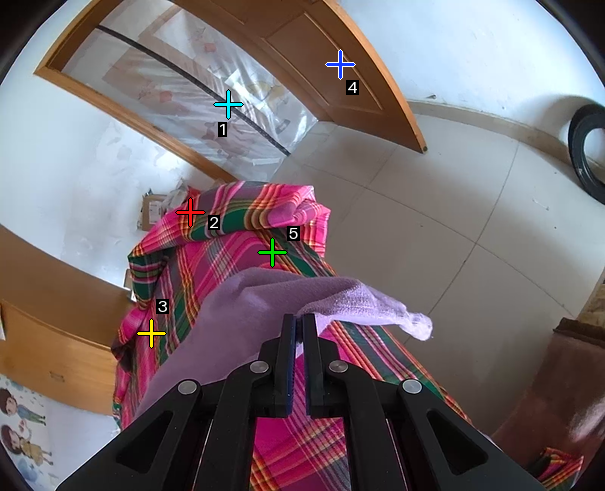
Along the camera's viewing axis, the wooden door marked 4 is 71.6 cm out.
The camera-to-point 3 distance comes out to 35.8 cm.
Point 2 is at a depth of 32.9 cm.
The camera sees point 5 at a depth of 22.6 cm.
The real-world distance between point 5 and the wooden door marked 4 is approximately 96.9 cm.
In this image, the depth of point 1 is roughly 127.9 cm.
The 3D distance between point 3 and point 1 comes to 152.7 cm.
